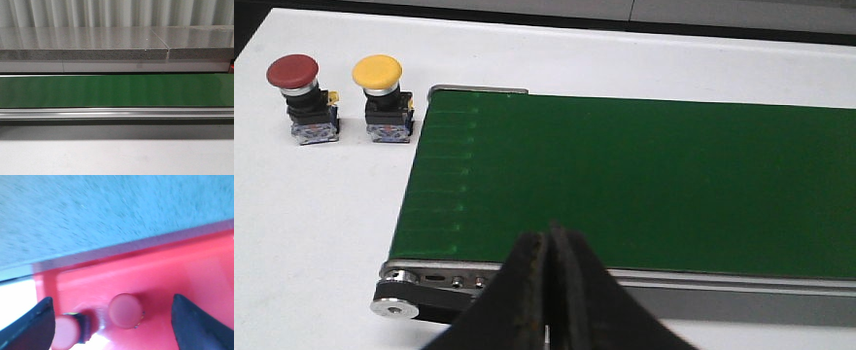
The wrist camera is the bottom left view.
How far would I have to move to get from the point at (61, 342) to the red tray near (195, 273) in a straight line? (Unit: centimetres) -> around 20.6 centimetres
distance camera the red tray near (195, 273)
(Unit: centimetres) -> around 30.2 centimetres
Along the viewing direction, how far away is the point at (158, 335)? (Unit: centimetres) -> around 28.6 centimetres
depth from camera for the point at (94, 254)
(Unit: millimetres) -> around 241 millimetres
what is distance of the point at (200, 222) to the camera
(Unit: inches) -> around 8.9 inches
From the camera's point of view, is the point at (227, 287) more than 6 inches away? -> yep
